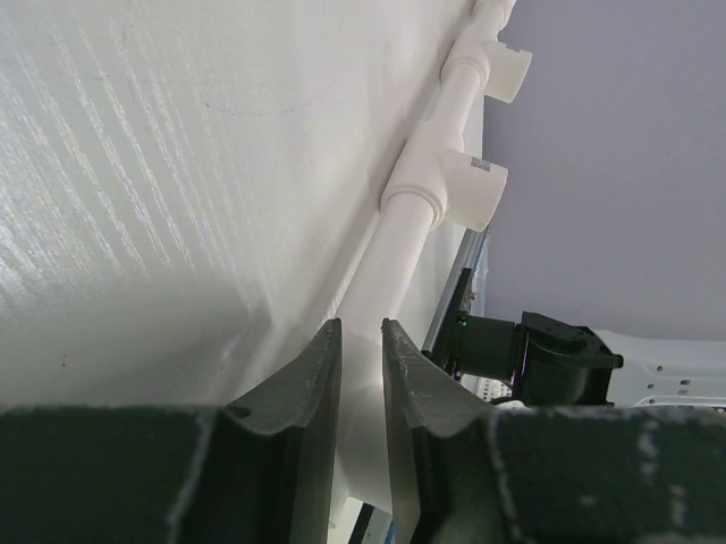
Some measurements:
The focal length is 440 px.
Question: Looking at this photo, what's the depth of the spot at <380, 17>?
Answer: It's about 20.1 cm away.

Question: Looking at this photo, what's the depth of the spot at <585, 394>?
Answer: I'd say 40.1 cm.

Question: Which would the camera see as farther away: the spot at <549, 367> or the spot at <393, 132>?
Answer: The spot at <549, 367> is farther.

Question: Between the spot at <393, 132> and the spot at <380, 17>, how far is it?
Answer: About 5.5 cm, straight-line.

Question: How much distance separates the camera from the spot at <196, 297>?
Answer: Estimated at 11.1 cm.

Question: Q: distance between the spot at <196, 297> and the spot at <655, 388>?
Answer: My estimate is 42.8 cm.

